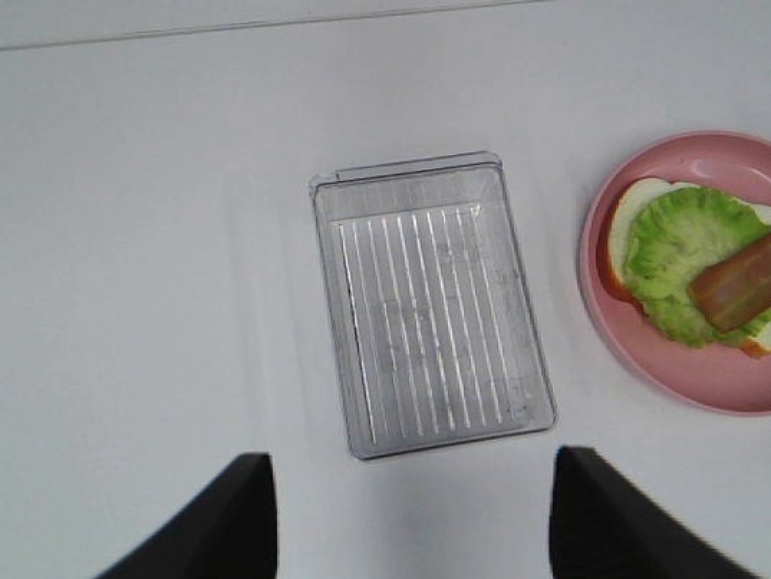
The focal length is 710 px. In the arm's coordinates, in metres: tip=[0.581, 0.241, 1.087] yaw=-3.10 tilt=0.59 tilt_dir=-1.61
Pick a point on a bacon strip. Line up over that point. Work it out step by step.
Bacon strip: pixel (760, 276)
Spot straight below the gripper: (365, 483)
Offset right in the picture: about 0.264 m
Offset up in the picture: about 0.142 m
Picture right, in the arm's axes = (cos(yaw), sin(yaw)) = (cos(-3.10), sin(-3.10)) = (-0.999, -0.042)
Picture up, in the arm's axes = (-sin(yaw), cos(yaw)) = (0.042, -0.999)
Move = offset right * picture right + offset up * picture up = 0.264 * (-0.999, -0.042) + 0.142 * (0.042, -0.999) = (-0.258, -0.153) m
Target = tip + move = (0.581, 0.241) + (-0.258, -0.153) = (0.323, 0.088) m
Length of the move = sqrt((-0.258)^2 + (-0.153)^2) = 0.300 m
Already lined up (within 0.02 m)? 0.300 >= 0.02, so no
